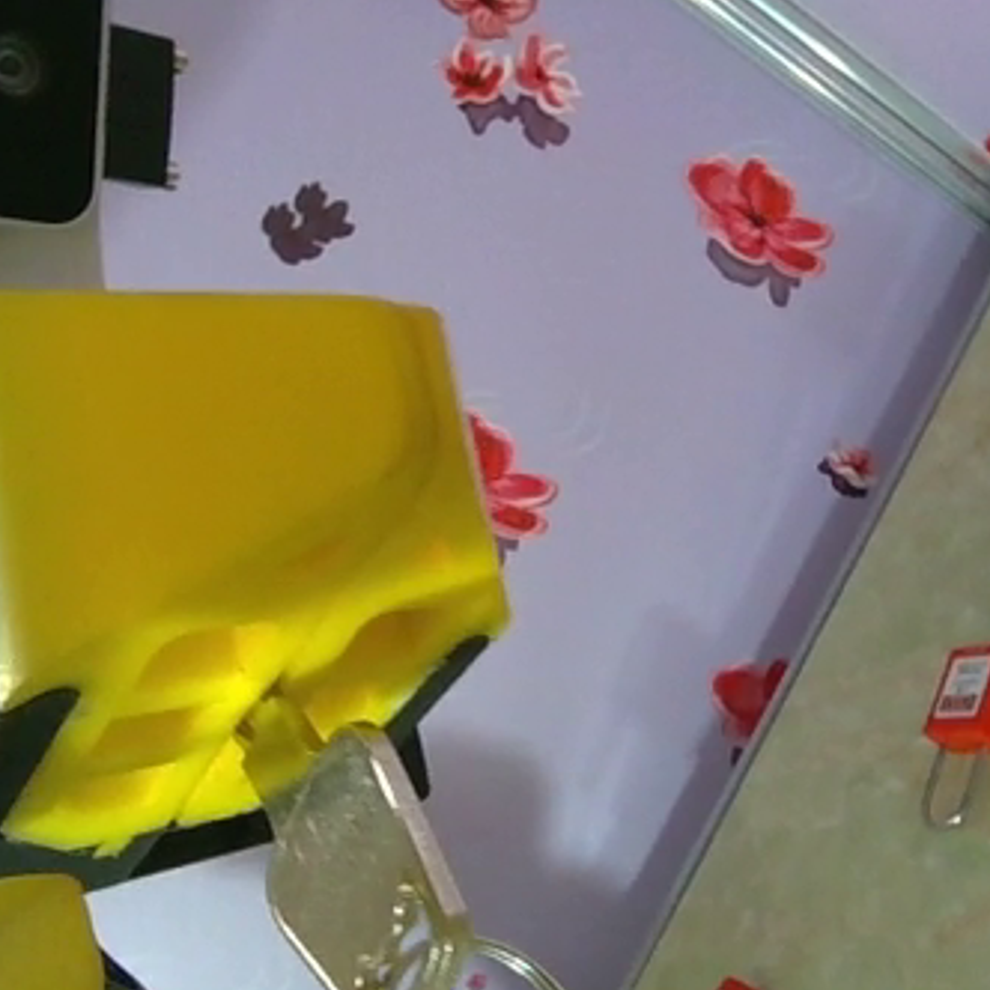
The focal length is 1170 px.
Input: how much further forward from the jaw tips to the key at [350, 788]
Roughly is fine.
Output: Roughly 2 cm
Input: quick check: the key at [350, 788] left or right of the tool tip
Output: Left
